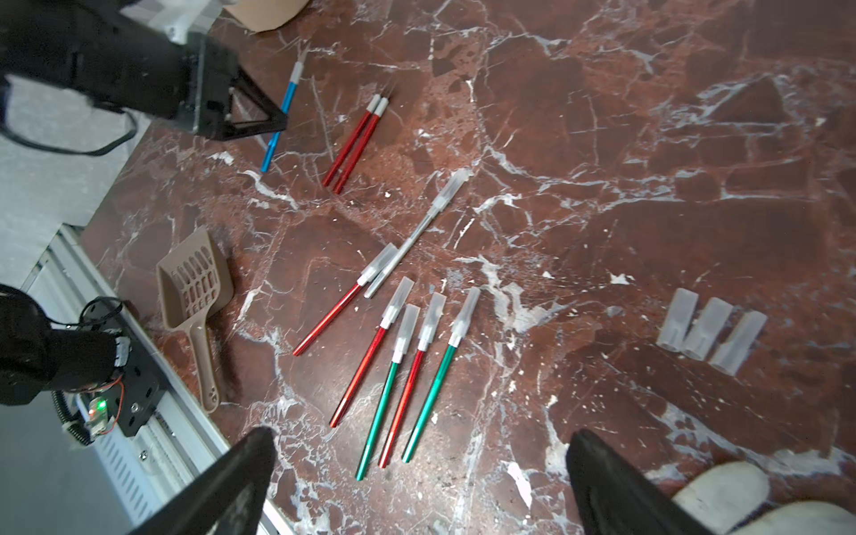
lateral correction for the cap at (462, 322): right
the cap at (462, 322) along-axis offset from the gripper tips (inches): 6
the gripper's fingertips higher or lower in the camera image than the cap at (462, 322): lower
